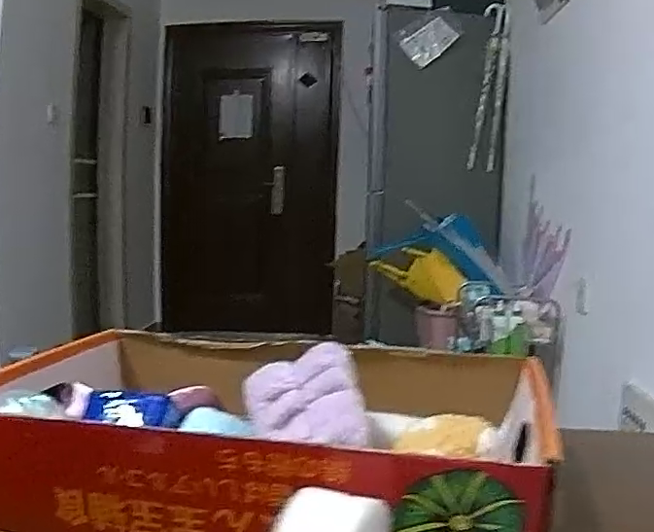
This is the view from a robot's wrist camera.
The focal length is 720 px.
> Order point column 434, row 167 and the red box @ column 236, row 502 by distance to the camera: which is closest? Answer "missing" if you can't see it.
The red box @ column 236, row 502
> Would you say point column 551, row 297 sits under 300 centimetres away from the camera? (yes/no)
Yes
